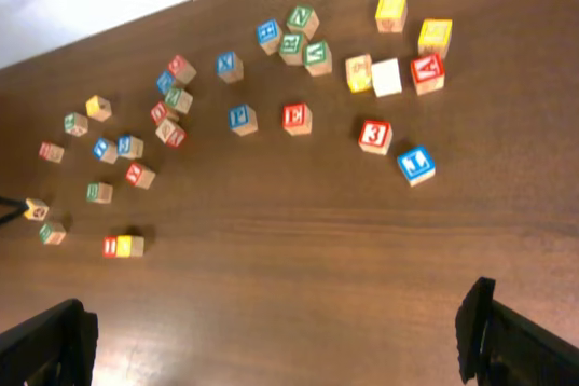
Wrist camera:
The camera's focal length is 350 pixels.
Quick one: is the blue-topped cube located at [416, 163] under 47 mm wide?
A. Yes B. No
A.

camera to the yellow-topped cube located at [436, 32] distance pls
A. 400 mm B. 796 mm
A.

Which lies at a shorter distance from the camera: the wooden cube located at [97, 104] or the blue-topped cube located at [416, 163]?
A. the blue-topped cube B. the wooden cube
A.

